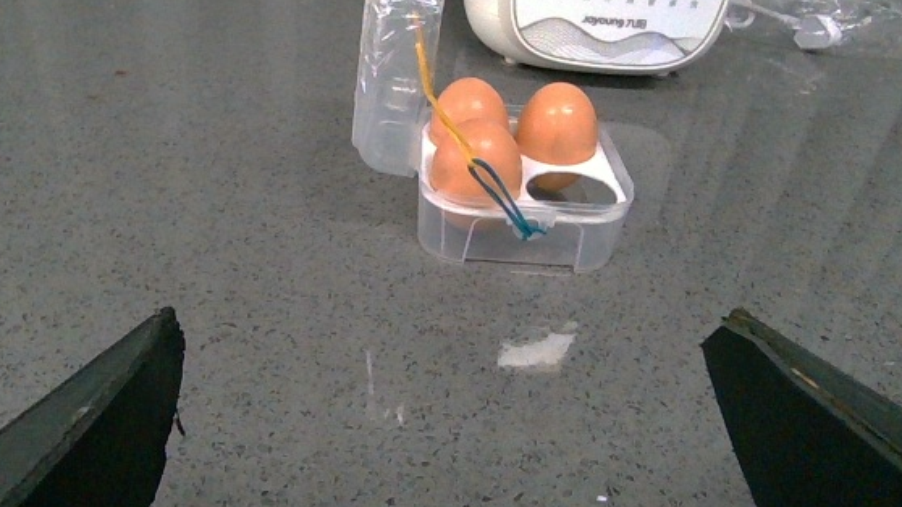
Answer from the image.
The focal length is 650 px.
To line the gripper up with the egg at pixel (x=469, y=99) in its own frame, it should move 3 cm to the right and 5 cm down.
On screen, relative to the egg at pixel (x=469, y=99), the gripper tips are lower.
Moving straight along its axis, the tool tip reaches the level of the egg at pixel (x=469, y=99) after 23 cm.
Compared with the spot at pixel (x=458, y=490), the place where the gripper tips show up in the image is higher.
